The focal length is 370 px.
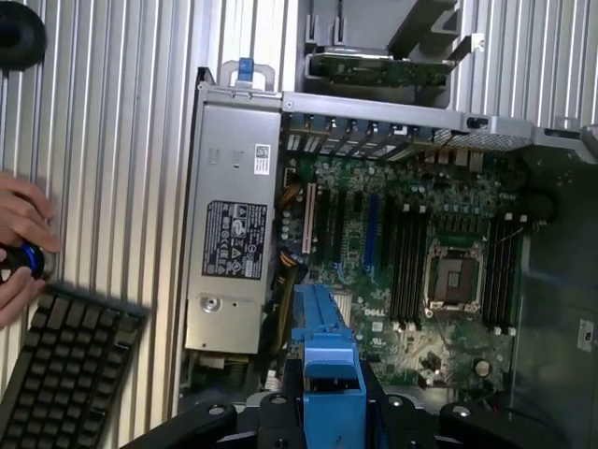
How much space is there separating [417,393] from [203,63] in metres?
0.51

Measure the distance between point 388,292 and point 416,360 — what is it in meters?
0.10

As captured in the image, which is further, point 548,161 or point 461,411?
point 548,161

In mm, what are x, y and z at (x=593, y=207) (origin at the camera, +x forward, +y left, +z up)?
(379, -308, 23)

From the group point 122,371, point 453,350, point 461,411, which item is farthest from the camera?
point 453,350

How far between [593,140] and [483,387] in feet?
1.08

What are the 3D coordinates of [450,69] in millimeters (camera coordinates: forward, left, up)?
(417, -174, 182)

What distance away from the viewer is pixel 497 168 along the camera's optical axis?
48.0 centimetres

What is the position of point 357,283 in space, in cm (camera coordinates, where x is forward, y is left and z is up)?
(47.0, -7.5, -7.0)

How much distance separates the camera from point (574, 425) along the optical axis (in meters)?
0.39

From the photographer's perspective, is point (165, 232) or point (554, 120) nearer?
point (165, 232)

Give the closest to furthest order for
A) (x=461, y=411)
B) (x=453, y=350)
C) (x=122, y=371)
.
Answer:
(x=461, y=411) → (x=122, y=371) → (x=453, y=350)

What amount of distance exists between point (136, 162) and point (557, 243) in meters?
0.52

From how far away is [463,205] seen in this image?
478mm

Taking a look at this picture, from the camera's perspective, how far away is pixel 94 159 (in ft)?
1.52

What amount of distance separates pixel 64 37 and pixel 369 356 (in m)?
0.56

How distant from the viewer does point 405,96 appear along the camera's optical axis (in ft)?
1.58

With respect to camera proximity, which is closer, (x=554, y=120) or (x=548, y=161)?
(x=548, y=161)

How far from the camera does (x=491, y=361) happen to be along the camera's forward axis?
19.12 inches

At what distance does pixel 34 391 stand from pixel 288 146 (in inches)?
16.40

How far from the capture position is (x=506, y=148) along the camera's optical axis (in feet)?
1.32

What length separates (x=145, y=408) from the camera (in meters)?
0.47

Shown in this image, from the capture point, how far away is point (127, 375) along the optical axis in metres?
0.47
